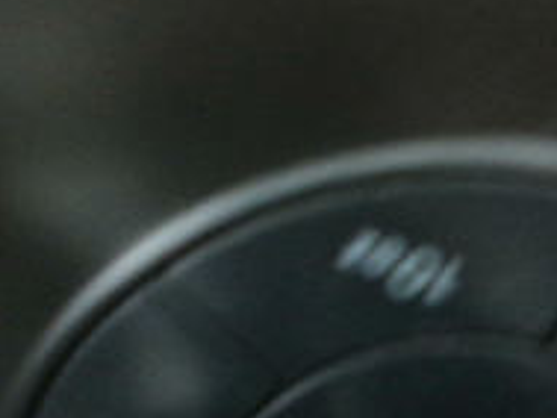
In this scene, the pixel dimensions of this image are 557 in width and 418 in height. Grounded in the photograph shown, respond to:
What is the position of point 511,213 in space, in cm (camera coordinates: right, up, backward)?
(1.6, 0.0, -6.0)

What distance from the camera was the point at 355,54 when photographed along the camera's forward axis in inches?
2.15

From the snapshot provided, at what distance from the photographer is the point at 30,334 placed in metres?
0.061

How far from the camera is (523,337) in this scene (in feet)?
0.214

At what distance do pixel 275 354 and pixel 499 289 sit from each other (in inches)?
0.64

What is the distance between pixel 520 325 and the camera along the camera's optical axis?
6.5 cm

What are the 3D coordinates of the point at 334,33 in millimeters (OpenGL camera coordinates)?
(3, 11, -54)

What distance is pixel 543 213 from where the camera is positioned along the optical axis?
6.1 cm

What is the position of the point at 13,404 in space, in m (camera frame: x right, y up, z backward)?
(-0.018, -0.013, -0.063)

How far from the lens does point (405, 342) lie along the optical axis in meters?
0.064

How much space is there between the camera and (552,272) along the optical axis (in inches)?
2.47

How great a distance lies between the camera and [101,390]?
0.064m

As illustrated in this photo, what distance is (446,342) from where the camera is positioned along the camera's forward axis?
0.065m

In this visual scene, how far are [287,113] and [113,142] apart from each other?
1.1 cm

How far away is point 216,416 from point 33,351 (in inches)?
0.54
